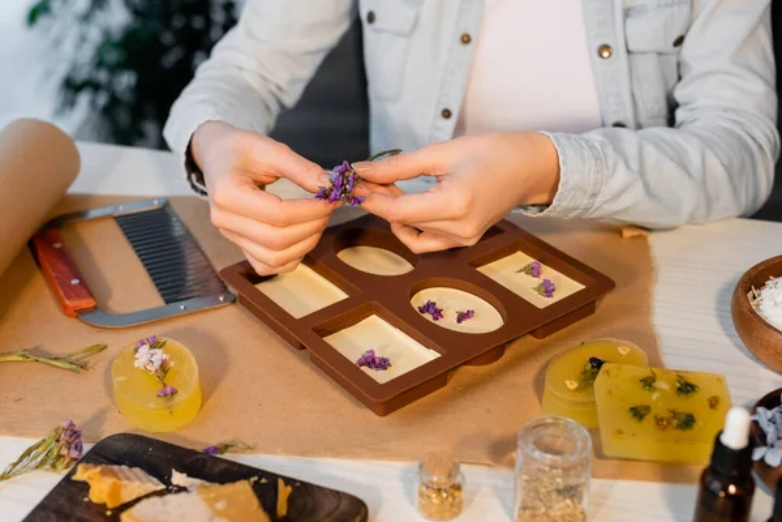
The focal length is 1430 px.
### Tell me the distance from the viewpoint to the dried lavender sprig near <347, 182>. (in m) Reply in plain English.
The camera is separated from the dried lavender sprig near <347, 182> by 0.956 metres.

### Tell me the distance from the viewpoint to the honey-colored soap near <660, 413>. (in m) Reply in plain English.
The camera is separated from the honey-colored soap near <660, 413> by 0.873 metres.

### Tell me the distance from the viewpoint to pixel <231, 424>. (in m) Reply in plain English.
The camera is separated from pixel <231, 424> by 0.898 metres.

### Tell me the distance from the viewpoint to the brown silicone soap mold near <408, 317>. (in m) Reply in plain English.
The camera is separated from the brown silicone soap mold near <408, 317> by 0.960 metres.

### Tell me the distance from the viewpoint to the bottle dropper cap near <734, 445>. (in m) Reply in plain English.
The camera is separated from the bottle dropper cap near <734, 445> by 0.751 metres.

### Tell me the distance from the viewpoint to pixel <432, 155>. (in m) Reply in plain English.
The camera is separated from pixel <432, 155> by 0.956 metres.

